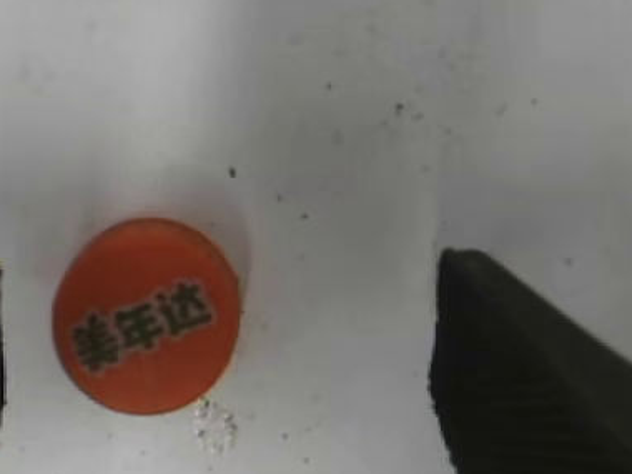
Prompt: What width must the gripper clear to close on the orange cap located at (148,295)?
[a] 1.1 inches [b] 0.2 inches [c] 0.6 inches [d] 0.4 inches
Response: [a]

